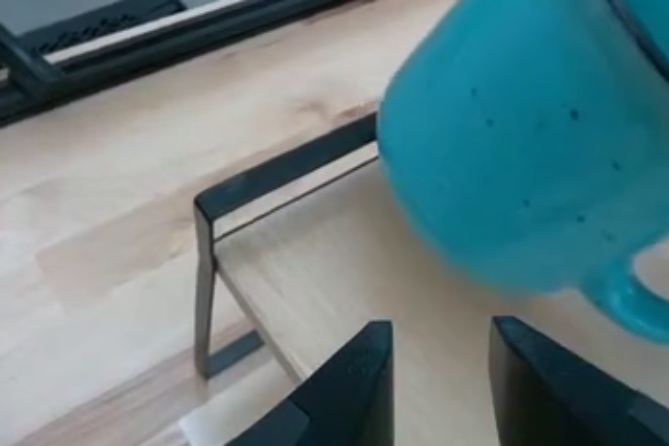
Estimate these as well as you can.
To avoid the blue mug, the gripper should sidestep left.
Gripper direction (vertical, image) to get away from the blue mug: down.
